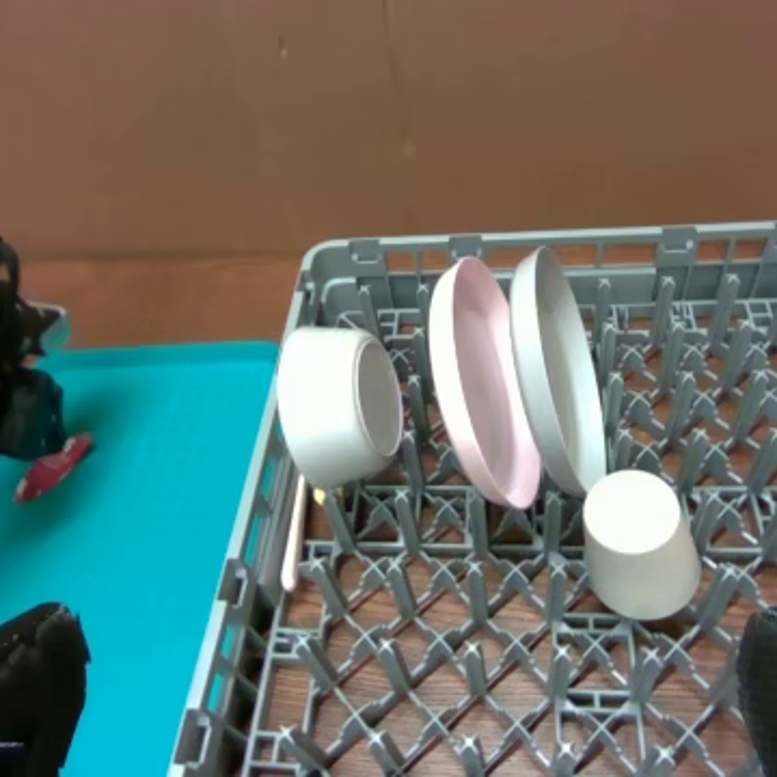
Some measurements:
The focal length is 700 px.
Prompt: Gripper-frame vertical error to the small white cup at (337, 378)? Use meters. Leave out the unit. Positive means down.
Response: 0.112

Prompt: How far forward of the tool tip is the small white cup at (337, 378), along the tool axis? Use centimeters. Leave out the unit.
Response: 34.0

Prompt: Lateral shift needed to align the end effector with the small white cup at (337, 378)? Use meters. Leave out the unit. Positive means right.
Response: -0.049

